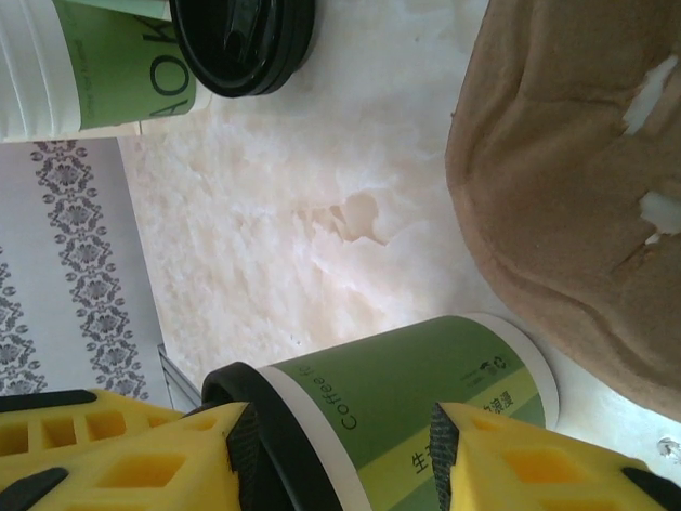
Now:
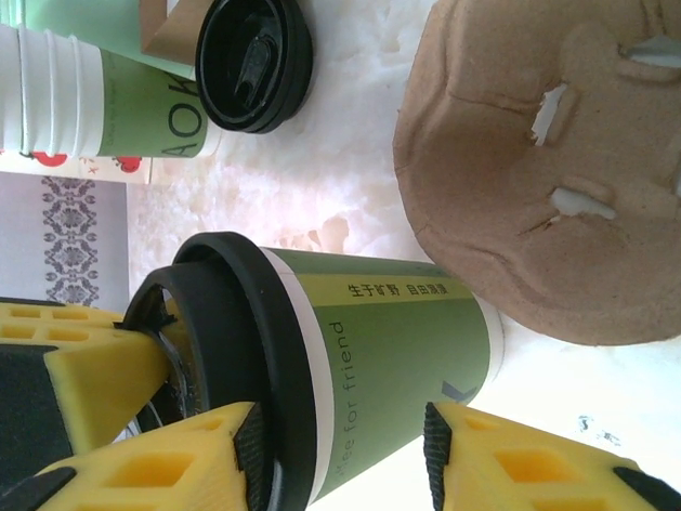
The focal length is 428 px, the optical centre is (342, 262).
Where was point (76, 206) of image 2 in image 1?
[68, 161]
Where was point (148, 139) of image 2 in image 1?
[132, 104]
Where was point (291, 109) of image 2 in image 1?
[295, 64]
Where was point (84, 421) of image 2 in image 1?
out of view
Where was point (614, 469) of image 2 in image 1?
on the gripper
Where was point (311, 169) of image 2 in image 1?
[326, 136]
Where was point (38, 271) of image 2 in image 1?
[46, 235]
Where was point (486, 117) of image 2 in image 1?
[568, 115]
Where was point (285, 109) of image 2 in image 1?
[288, 68]
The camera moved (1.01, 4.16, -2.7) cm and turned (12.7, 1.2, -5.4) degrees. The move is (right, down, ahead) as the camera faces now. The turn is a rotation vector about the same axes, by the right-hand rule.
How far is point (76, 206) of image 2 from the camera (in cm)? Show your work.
Match in image 1: (68, 161)
Lens distortion: small
Without the rotation = (68, 161) rotated by (-12.7, -1.2, 5.4) degrees = (71, 232)
Disparity in y = 232 - 206 = 26 px
Pixels from centre = 232 - 262 = -30 px
Depth = (focal length · move down - pixels from centre · move ahead) / disparity = (428 · 4.16 - (-30) · (-2.7)) / 26 = (1780.48 - 81) / 26 = 1699.48 / 26 = 65.4 cm
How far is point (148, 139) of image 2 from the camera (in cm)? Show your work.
Match in image 1: (132, 104)
Lens distortion: small
Without the rotation = (132, 104) rotated by (-12.7, -1.2, 5.4) degrees = (144, 186)
Disparity in y = 186 - 139 = 47 px
Pixels from centre = 186 - 262 = -76 px
Depth = (focal length · move down - pixels from centre · move ahead) / disparity = (428 · 4.16 - (-76) · (-2.7)) / 47 = (1780.48 - 205.2) / 47 = 1575.28 / 47 = 33.5 cm
